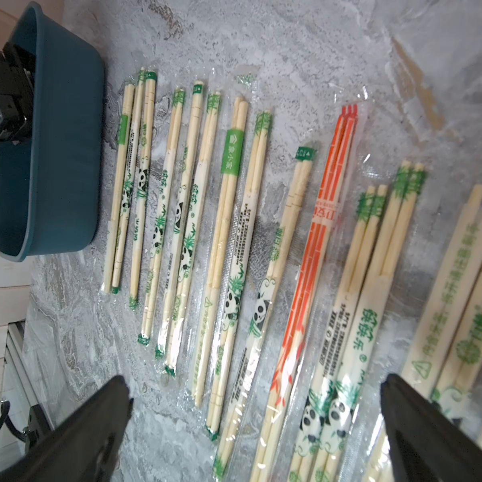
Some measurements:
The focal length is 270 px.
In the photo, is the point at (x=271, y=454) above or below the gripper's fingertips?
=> In the photo, the point at (x=271, y=454) is below the gripper's fingertips.
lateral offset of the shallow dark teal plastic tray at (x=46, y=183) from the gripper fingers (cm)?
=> 20.1 centimeters to the left to line up with the shallow dark teal plastic tray at (x=46, y=183).
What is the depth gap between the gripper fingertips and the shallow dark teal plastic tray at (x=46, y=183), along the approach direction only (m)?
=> Looks like 0.182 meters.
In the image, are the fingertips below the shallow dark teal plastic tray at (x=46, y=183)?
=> Yes.
